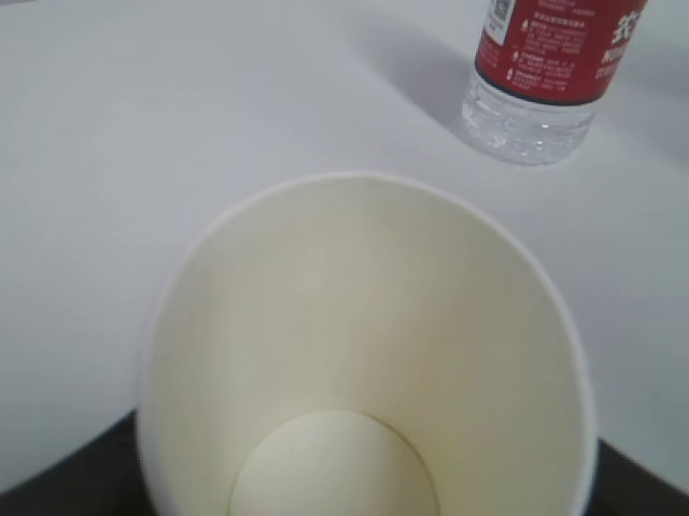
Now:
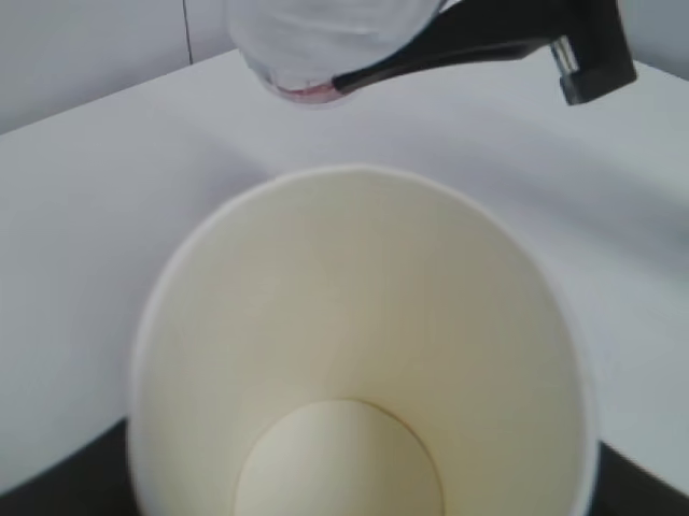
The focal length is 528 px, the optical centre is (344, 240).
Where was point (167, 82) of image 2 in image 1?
out of view
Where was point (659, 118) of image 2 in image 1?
out of view
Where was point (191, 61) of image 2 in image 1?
out of view
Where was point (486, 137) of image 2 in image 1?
out of view
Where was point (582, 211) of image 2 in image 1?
out of view
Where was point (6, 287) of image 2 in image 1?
[266, 62]
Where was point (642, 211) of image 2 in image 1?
out of view
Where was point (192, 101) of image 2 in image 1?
out of view
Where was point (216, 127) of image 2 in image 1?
out of view
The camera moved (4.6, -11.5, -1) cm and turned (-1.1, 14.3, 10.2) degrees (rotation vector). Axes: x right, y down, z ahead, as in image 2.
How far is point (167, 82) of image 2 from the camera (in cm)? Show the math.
Match in image 1: out of view, so can't triangulate
Depth by eye ≈ 47.6 cm
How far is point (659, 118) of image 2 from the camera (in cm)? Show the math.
Match in image 1: out of view, so can't triangulate
Depth by eye ≈ 55.4 cm
